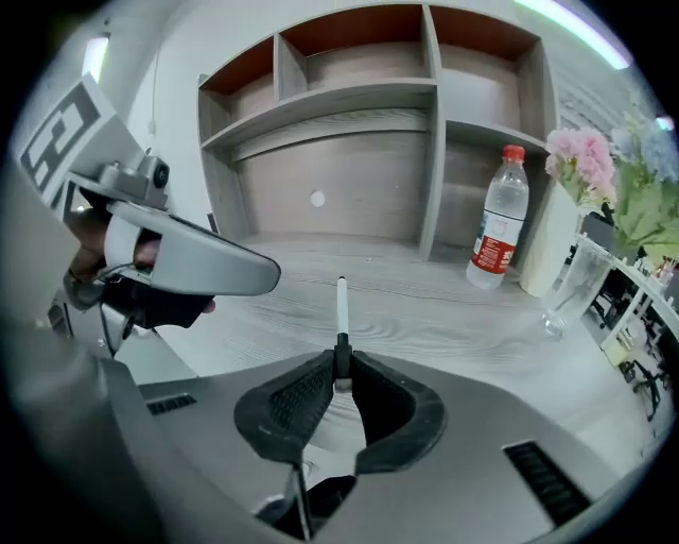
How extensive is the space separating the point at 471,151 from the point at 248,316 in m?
0.561

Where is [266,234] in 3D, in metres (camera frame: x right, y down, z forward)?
(-0.278, -0.143, 0.553)

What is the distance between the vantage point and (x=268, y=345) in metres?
0.163

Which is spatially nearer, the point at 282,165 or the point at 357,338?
the point at 357,338

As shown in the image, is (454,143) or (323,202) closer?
(454,143)

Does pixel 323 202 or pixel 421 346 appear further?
pixel 323 202

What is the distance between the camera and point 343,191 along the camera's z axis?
42.0 cm

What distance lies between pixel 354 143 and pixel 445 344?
458 millimetres

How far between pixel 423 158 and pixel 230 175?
0.602 meters

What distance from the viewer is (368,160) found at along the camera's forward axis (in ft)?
1.170

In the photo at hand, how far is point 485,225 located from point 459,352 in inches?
7.50

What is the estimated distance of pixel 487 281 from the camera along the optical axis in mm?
211

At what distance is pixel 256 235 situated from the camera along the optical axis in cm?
55.8

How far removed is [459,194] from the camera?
32.2cm

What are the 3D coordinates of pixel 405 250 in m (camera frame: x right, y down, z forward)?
(0.152, -0.054, 0.363)

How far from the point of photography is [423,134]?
280 mm

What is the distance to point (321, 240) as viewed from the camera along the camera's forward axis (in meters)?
0.443
